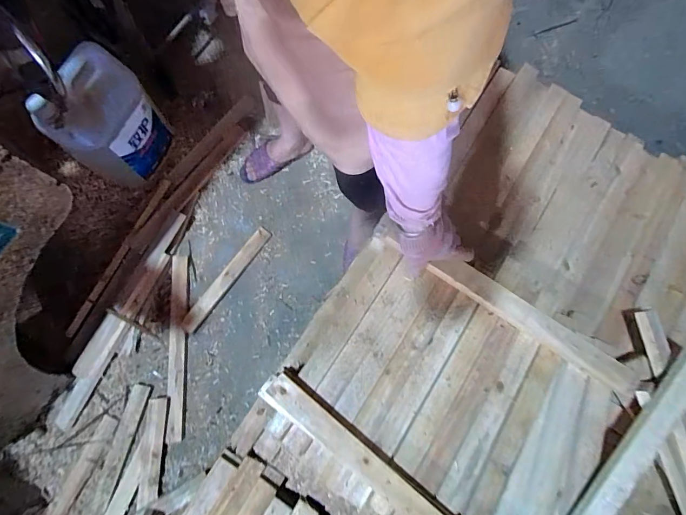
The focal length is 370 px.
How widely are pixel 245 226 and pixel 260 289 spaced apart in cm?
18.9

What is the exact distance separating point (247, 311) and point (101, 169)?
0.553m

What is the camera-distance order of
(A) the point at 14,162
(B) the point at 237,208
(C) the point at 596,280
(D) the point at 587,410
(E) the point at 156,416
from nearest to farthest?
(A) the point at 14,162
(D) the point at 587,410
(C) the point at 596,280
(E) the point at 156,416
(B) the point at 237,208

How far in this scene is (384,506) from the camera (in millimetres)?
594

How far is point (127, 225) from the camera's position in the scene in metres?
1.034

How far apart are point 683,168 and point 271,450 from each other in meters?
1.066

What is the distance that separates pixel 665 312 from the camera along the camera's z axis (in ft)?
2.448

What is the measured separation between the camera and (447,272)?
2.228 ft

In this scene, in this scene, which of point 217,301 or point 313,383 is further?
point 217,301

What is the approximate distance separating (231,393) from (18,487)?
508 mm

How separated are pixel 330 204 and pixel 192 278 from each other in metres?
0.443

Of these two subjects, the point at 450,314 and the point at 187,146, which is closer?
the point at 450,314

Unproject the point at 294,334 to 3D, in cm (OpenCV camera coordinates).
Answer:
(-13.2, 20.7, 101.1)

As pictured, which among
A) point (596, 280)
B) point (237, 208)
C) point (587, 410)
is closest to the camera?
point (587, 410)

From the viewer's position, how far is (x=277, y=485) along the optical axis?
0.687 m

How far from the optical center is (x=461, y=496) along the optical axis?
1.991ft

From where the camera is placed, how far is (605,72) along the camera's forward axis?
1.565 m

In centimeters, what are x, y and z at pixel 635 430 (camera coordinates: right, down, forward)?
(47.4, 28.0, 60.5)

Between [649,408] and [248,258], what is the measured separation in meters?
0.923

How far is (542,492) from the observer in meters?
0.632

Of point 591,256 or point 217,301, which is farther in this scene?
point 217,301

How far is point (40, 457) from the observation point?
3.012 feet

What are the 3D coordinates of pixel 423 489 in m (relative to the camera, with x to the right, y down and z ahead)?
(0.131, 0.377, 0.608)
